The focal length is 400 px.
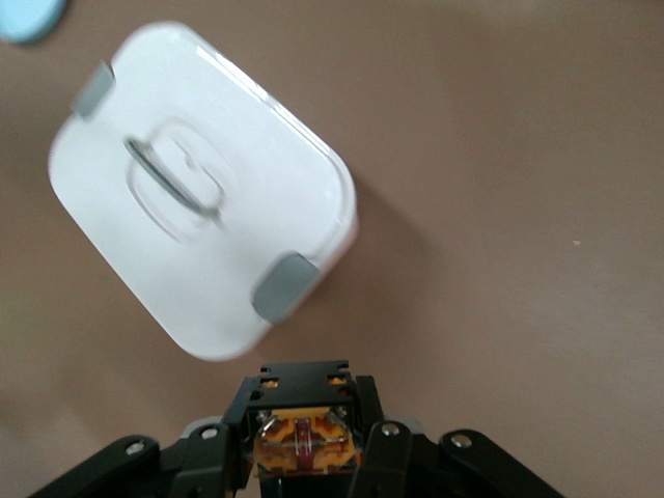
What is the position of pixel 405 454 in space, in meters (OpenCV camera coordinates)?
(0.018, 0.053, 0.103)

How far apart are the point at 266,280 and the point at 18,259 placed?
557 millimetres

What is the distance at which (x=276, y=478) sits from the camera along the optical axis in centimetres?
11.9

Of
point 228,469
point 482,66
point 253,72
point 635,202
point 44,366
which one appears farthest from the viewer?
point 44,366

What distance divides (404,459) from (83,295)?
2.159 feet

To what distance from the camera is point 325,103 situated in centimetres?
52.8

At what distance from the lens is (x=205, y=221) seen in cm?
38.6

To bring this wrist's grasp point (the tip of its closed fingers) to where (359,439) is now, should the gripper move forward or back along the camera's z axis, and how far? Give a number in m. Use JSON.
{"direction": "back", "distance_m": 0.042}

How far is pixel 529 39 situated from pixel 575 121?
0.366 ft

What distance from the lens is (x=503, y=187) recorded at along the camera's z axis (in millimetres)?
457

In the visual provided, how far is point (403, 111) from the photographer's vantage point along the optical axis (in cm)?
49.7

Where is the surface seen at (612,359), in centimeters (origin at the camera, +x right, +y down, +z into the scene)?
(28.9, 11.3, 41.2)

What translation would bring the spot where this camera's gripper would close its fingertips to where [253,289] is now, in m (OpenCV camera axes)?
(-0.063, -0.024, 0.201)

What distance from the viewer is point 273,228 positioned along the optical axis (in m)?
0.365

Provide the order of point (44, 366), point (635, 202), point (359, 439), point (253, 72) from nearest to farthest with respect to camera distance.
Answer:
point (359, 439) < point (635, 202) < point (253, 72) < point (44, 366)

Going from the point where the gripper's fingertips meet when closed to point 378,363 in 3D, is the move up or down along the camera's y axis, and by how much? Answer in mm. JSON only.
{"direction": "down", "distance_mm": 76}

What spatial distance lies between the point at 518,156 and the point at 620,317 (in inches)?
7.99

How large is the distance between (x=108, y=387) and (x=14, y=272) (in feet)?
0.889

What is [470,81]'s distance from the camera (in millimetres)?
477

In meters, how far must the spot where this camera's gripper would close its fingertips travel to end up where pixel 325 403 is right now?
0.044

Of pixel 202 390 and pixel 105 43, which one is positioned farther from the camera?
pixel 105 43

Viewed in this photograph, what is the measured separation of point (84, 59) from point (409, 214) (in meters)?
0.600

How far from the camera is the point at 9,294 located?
2.174 feet

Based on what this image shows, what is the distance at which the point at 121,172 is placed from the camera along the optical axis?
418 millimetres

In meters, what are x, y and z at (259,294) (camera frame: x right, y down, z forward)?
(-0.067, 0.039, 0.360)

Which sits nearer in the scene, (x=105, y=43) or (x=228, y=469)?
(x=228, y=469)

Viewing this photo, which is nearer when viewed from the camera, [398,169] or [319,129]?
[398,169]
